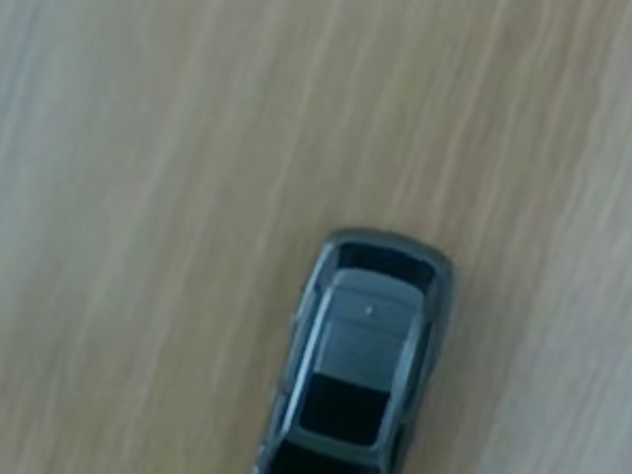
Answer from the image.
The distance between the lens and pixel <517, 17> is 15.8 cm.
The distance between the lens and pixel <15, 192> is 15.9 cm.
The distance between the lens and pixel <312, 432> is 13.8 cm.
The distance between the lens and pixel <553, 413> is 15.6 cm.
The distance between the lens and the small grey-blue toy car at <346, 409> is 13.8 cm.
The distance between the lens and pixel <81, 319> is 15.9 cm.
